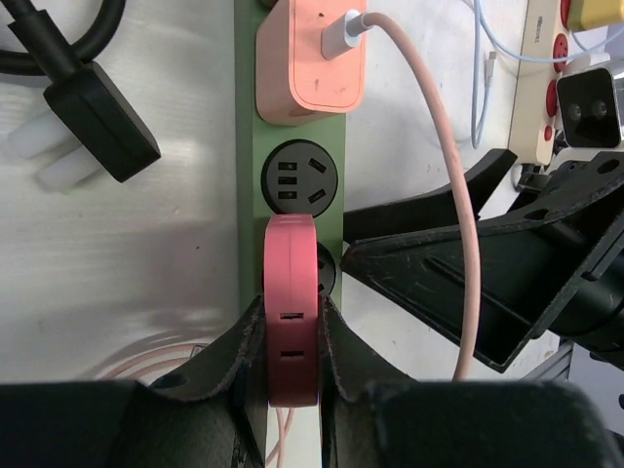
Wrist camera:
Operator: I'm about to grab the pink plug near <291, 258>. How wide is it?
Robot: 1.6 centimeters.
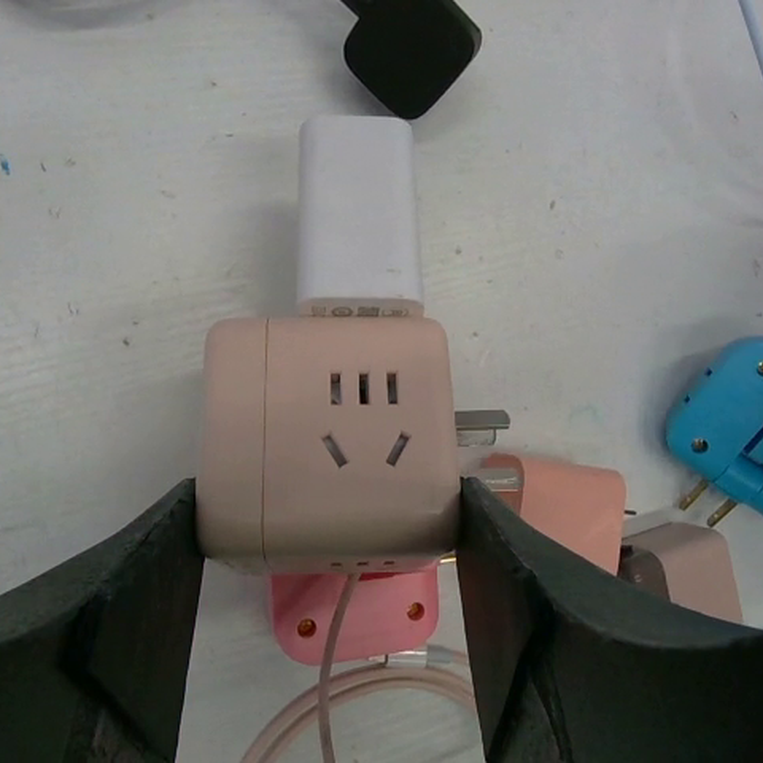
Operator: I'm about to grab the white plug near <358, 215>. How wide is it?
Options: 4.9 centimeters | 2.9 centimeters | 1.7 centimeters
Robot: 2.9 centimeters
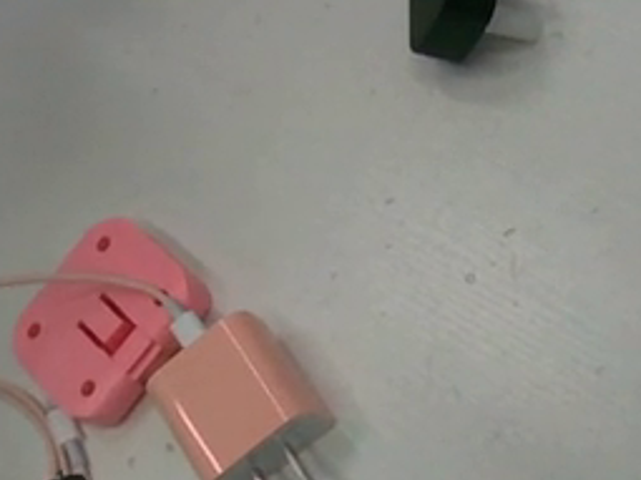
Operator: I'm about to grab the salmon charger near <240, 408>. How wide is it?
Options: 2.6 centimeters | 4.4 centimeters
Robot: 4.4 centimeters
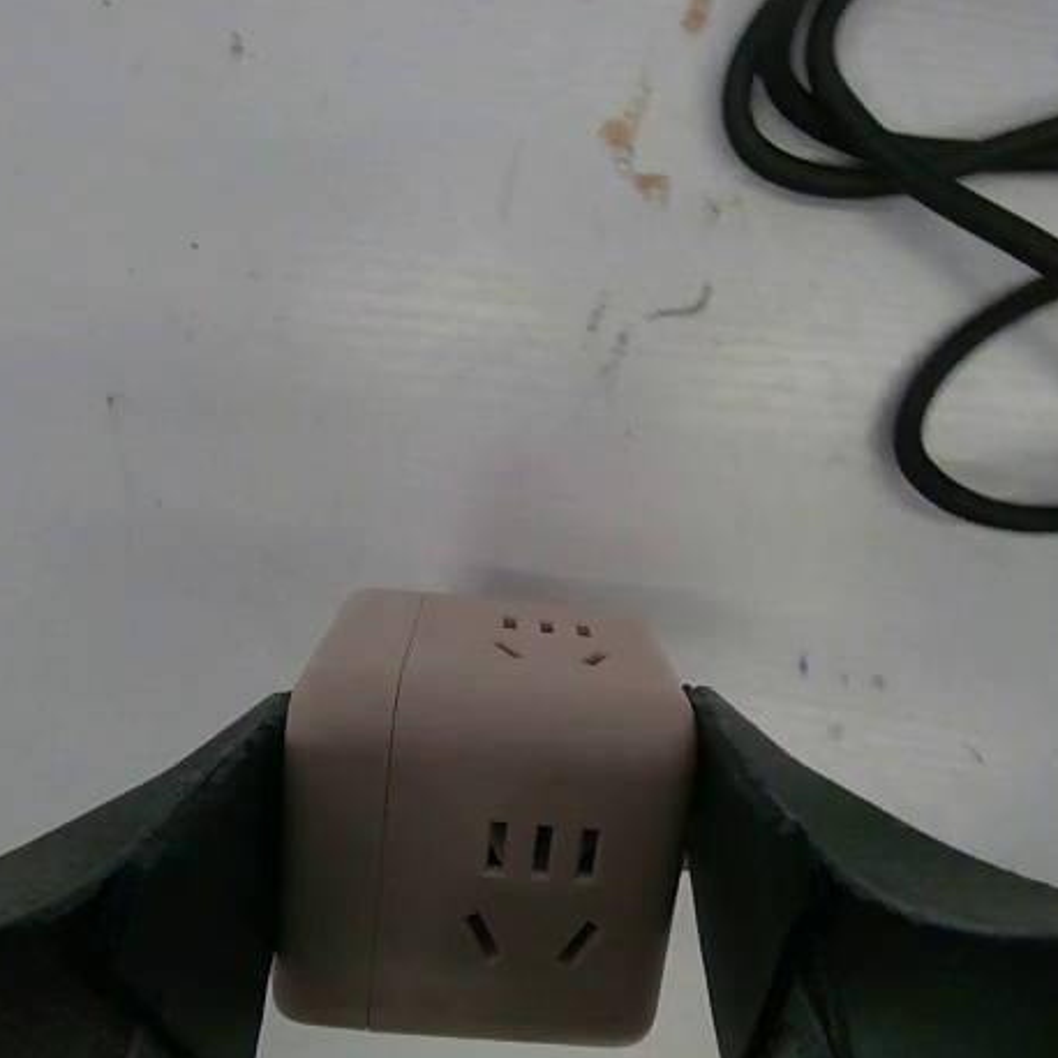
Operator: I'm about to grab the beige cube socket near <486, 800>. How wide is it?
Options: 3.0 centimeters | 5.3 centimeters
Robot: 5.3 centimeters
